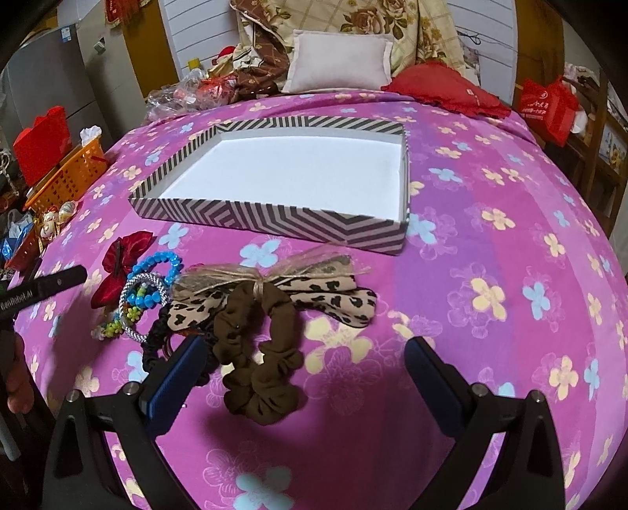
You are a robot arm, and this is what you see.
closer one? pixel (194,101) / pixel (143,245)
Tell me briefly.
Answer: In the depth comparison of pixel (194,101) and pixel (143,245), the closer one is pixel (143,245).
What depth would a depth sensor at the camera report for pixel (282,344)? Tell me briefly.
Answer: Pixel (282,344) is at a depth of 5.2 inches.
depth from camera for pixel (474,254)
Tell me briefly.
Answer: The distance from the camera to pixel (474,254) is 6.8 inches.
